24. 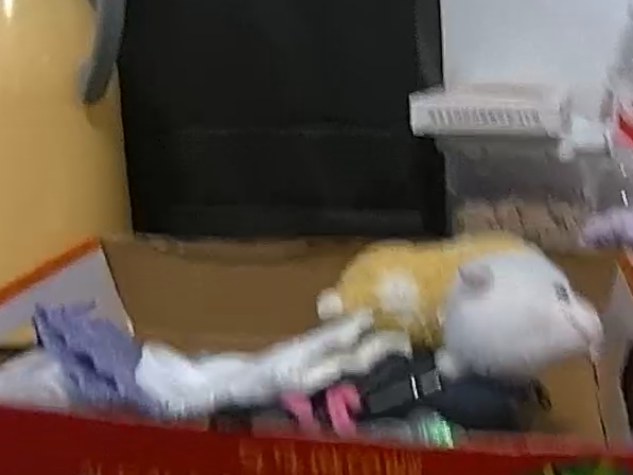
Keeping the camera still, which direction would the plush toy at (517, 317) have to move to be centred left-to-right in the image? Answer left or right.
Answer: left
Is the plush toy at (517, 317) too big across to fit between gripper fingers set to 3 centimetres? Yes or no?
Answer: yes
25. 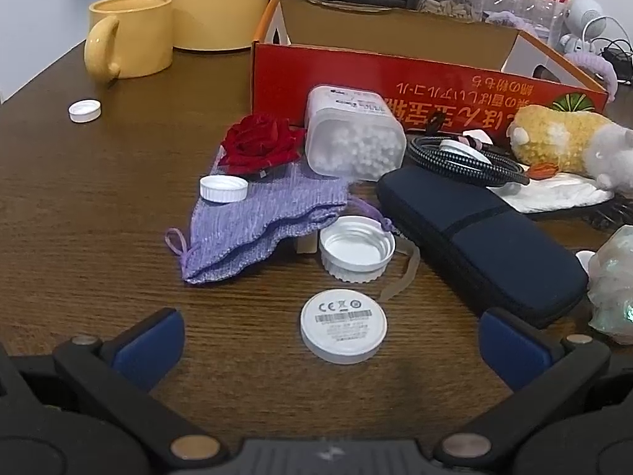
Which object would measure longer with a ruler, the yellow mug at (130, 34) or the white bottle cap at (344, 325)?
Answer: yellow mug
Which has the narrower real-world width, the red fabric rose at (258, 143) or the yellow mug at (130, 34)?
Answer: red fabric rose
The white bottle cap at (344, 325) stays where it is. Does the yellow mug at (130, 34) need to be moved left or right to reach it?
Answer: right
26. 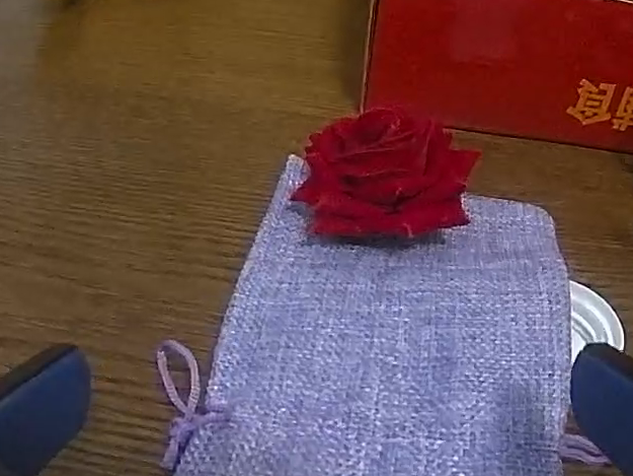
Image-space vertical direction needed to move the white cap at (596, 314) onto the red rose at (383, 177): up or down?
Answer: up
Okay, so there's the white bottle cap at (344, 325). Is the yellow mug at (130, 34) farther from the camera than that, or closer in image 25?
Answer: farther
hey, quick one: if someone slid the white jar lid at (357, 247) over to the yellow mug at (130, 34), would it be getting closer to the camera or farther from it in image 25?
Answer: farther
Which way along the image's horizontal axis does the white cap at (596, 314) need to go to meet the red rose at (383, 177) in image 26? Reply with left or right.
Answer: left
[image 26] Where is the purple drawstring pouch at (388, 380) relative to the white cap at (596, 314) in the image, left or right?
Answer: left
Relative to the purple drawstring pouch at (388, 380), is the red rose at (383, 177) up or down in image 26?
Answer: up
